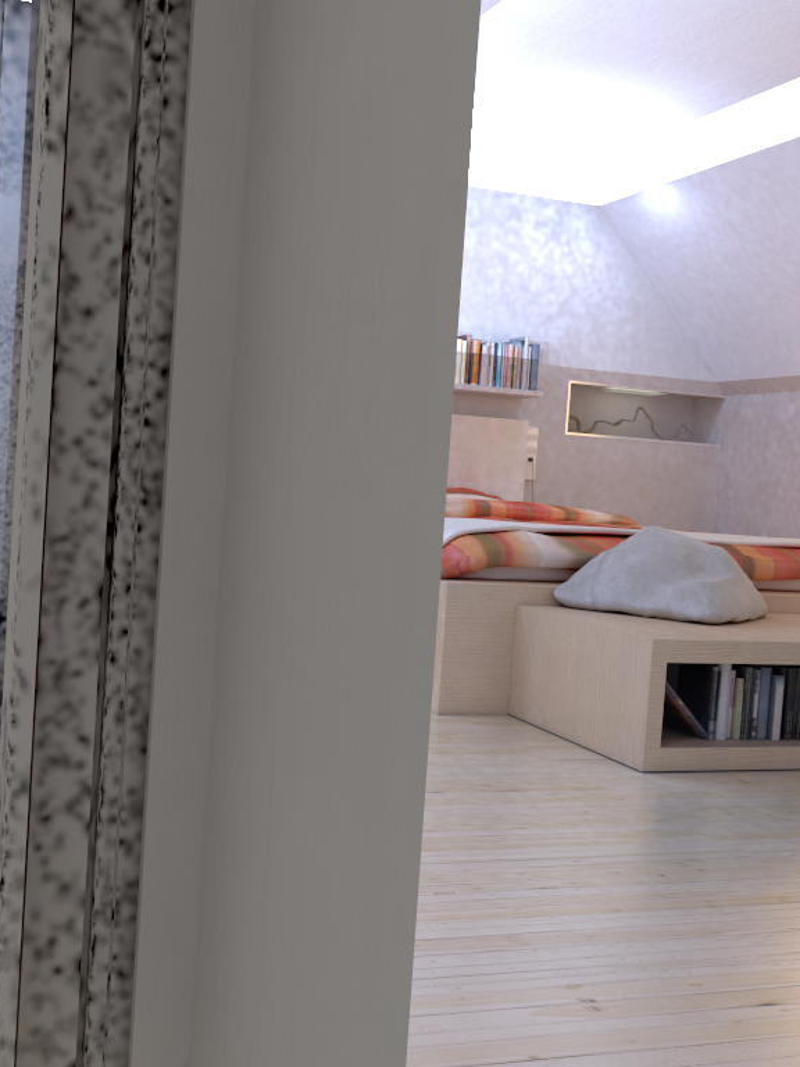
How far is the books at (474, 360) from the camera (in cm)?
646.9
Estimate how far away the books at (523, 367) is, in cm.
656.8
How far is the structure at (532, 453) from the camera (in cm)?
674.1
